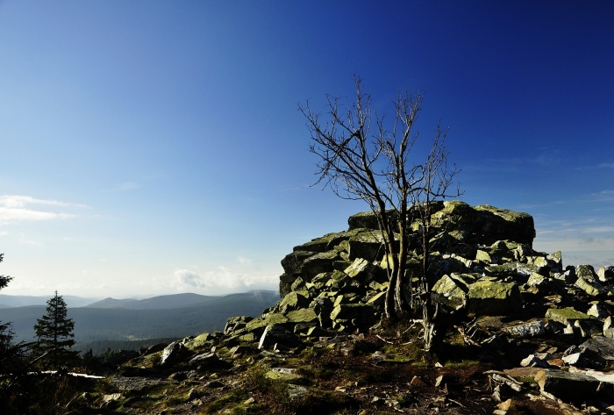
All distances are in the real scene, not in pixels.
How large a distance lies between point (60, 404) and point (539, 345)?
52.7 ft

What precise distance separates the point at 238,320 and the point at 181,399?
15.3 metres

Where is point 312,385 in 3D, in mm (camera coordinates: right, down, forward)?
(180, 5622, 9742)

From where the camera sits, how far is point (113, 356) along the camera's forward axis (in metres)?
17.9

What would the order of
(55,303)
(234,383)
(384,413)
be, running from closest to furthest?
(384,413), (234,383), (55,303)

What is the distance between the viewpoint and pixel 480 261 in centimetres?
2259

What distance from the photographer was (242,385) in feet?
33.8

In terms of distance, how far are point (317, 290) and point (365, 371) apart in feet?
41.7

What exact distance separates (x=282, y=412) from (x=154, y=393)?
5.87 metres

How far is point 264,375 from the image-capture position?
10719mm

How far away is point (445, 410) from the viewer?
768cm

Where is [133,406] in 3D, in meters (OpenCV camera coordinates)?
(-5.50, 6.32, 9.79)

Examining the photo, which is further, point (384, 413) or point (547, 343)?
point (547, 343)

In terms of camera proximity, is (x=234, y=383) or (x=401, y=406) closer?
(x=401, y=406)

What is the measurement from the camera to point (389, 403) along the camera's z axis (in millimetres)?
8102

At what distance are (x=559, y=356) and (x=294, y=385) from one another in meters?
8.90

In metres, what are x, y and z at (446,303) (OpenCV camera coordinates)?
(7.34, 5.05, 16.30)

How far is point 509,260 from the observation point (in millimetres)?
23141

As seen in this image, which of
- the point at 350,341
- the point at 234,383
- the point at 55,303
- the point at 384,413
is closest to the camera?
the point at 384,413

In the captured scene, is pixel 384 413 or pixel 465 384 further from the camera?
pixel 465 384

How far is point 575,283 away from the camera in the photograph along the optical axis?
1859 cm

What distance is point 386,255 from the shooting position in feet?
59.4

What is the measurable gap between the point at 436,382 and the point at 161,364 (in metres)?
12.2
